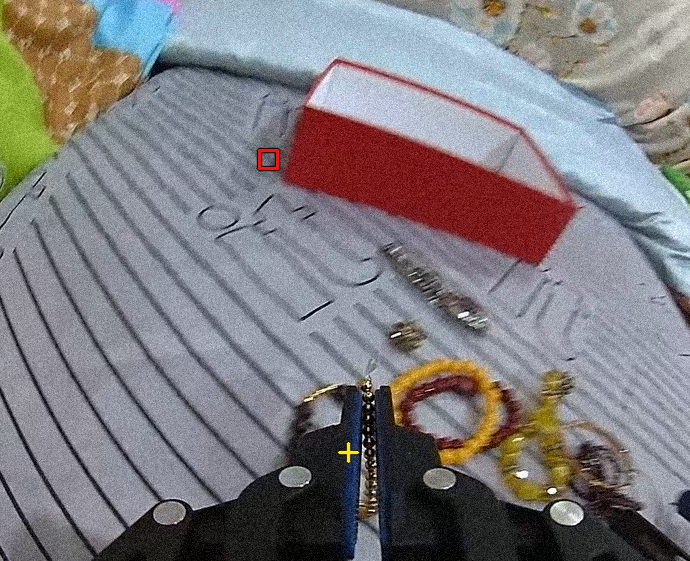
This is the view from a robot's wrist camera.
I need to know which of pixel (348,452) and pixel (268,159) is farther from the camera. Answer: pixel (268,159)
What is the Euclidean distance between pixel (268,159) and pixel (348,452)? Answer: ~27.7 centimetres
